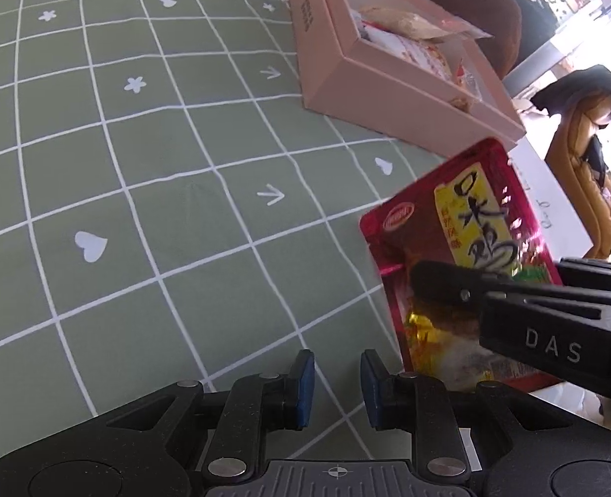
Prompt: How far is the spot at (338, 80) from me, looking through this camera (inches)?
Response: Close to 9.1 inches.

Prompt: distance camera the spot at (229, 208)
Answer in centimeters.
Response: Somewhere near 19.1 centimeters.

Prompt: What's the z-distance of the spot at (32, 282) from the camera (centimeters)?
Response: The depth is 12.8 centimeters.

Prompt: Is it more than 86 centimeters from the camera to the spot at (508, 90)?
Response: Yep.

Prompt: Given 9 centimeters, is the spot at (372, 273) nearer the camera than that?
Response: Nope.

